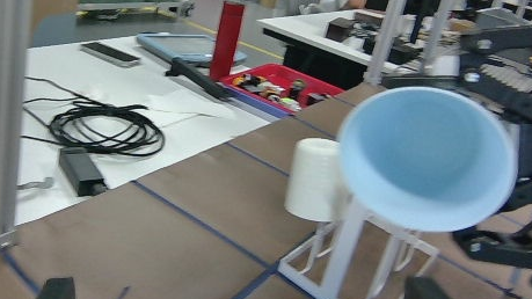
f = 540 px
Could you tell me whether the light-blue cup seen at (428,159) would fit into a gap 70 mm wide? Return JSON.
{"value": false}
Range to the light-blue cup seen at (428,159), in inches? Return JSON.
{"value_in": 13.7}
